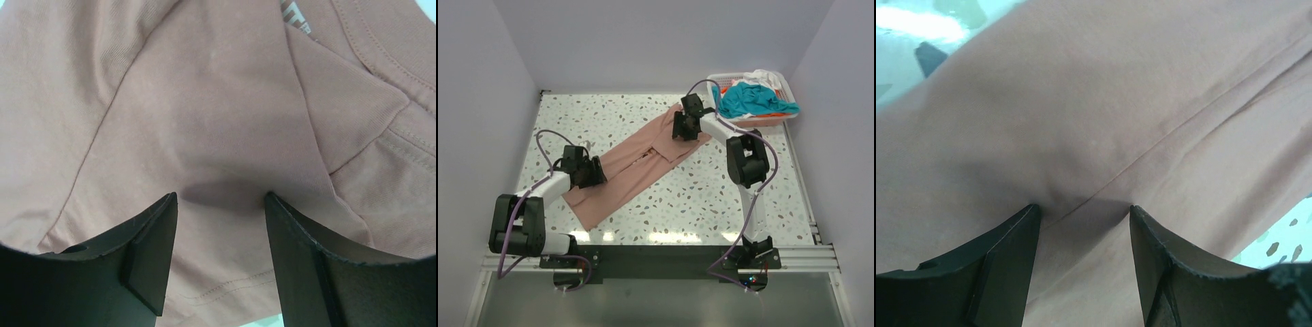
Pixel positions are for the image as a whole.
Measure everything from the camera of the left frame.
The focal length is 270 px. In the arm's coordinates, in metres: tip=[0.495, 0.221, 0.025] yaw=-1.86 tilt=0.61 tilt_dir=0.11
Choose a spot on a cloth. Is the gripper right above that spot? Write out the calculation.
Cloth: pixel (218, 116)
Spot straight below the gripper: (223, 195)
Gap right in the image ~ -0.001 m
Gap up in the image ~ 0.047 m
Image right, in the arm's axes = (cos(yaw), sin(yaw)) = (cos(-1.86), sin(-1.86)) = (-0.285, -0.958)
Image up, in the arm's axes = (-sin(yaw), cos(yaw)) = (0.958, -0.285)
Move = gap right * image right + gap up * image up = -0.001 * (-0.285, -0.958) + 0.047 * (0.958, -0.285) = (0.045, -0.012) m
Goal = tip + move = (0.495, 0.221) + (0.045, -0.012) = (0.540, 0.209) m
Length of the move = sqrt(0.045**2 + (-0.012)**2) = 0.047 m
Lined up (within 0.02 m)? 0.047 >= 0.02, so no
